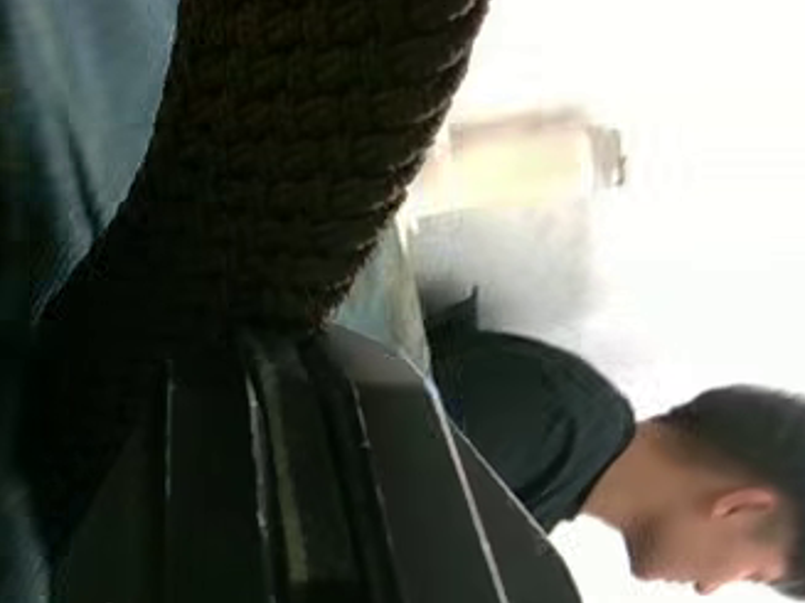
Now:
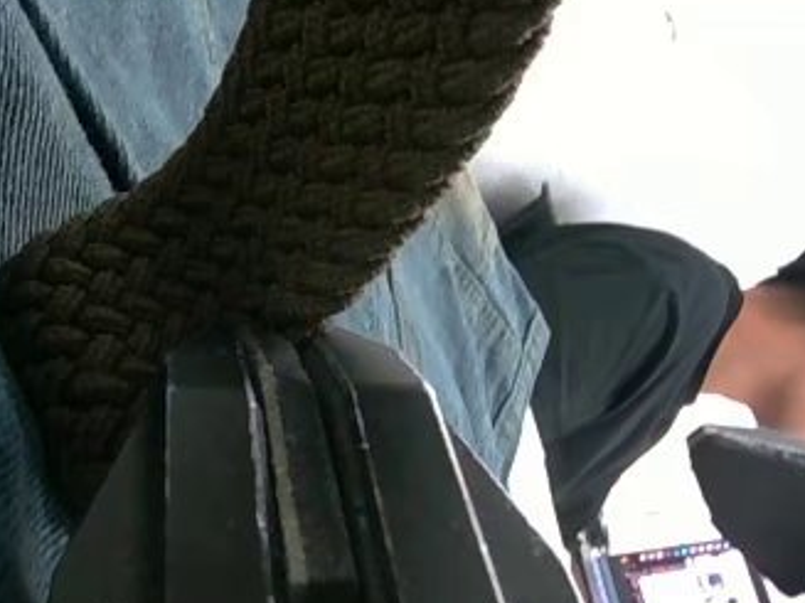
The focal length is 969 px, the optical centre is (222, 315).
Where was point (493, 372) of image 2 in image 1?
hidden
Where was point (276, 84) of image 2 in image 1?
on the gripper
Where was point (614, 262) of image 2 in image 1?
[523, 376]
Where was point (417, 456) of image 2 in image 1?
on the gripper
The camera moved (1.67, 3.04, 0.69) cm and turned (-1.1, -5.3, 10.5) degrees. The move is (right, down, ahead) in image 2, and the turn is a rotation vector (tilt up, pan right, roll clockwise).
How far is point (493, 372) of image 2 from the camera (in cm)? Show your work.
Match in image 1: hidden, so can't triangulate
Depth: about 45.4 cm
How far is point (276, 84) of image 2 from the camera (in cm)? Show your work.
Match in image 1: it moves with the camera, so can't triangulate
Depth: about 8.5 cm
